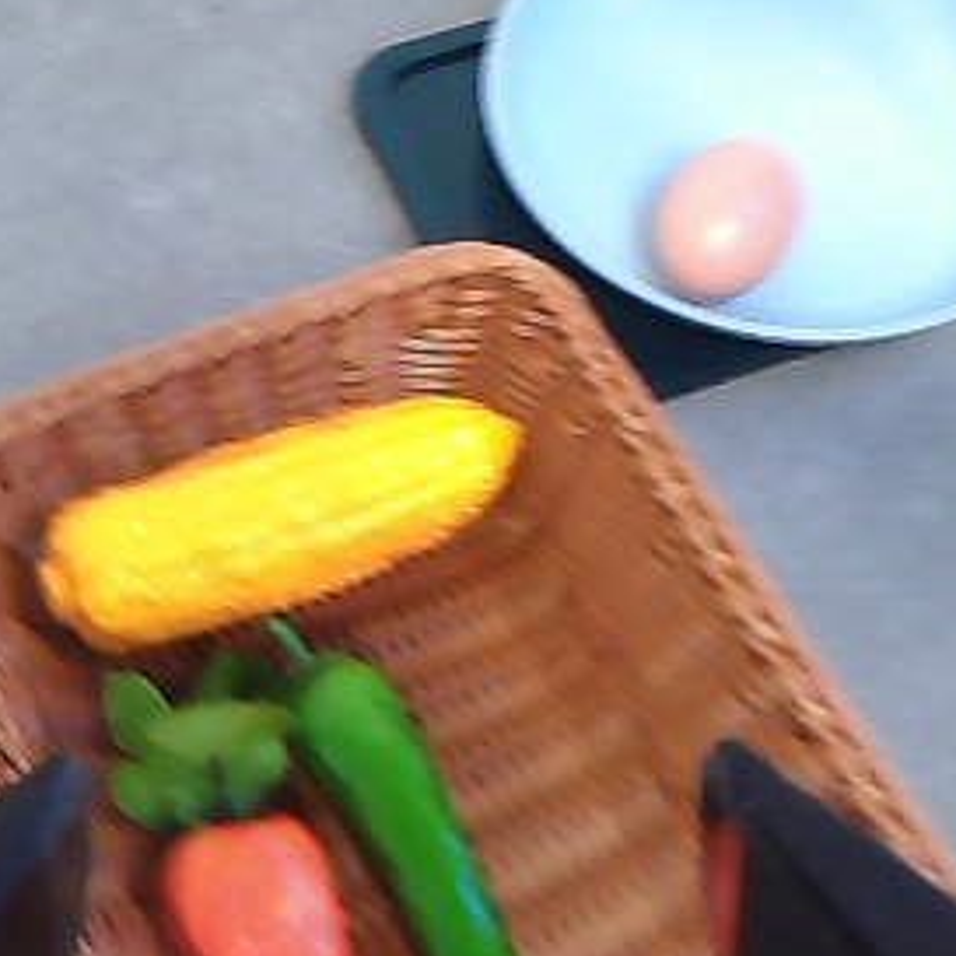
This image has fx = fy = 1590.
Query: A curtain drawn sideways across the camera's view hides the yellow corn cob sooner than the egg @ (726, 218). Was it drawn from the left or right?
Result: Left.
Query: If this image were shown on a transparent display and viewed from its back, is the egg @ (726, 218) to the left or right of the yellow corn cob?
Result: Left.
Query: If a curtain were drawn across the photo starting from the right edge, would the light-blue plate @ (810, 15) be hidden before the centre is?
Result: Yes.
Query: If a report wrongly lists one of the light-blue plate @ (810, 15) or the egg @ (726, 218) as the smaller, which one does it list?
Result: The light-blue plate.
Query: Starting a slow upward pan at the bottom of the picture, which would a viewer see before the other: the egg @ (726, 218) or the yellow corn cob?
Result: The yellow corn cob.
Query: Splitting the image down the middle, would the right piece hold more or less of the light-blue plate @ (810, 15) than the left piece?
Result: More.
